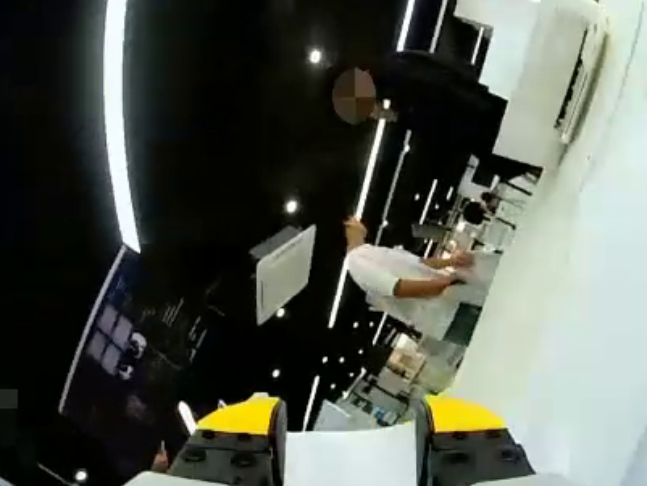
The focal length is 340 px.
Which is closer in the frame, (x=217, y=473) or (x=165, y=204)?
(x=217, y=473)

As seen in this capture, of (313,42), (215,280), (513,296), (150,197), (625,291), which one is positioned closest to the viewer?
(625,291)

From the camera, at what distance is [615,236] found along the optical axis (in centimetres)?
17.4

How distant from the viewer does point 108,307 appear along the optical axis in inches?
29.99

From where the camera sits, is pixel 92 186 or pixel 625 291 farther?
pixel 92 186

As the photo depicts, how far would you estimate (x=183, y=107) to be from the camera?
2.14 m

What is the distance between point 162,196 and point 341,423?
107.22 inches

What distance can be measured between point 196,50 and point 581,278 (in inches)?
97.60

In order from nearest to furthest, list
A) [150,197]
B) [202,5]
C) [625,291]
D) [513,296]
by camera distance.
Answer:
[625,291]
[513,296]
[202,5]
[150,197]

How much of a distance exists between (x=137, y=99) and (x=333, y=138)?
7.484ft

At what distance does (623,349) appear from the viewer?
10.8cm

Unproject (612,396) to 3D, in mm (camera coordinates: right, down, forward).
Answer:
(126, 68, 98)

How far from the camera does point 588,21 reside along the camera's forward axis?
400 millimetres

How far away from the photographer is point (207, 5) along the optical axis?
181.6 centimetres

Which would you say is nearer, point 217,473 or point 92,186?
point 217,473

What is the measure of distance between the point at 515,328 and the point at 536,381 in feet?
0.59

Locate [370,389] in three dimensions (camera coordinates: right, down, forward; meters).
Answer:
(0.713, 2.320, 4.979)

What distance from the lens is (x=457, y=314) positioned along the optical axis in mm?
1434

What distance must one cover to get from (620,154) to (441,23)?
552.5 centimetres

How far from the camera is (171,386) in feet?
2.35

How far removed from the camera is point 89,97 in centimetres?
154.3

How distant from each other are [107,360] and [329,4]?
324.0 centimetres

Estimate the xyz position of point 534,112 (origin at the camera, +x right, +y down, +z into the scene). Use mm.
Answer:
(427, -272, 560)
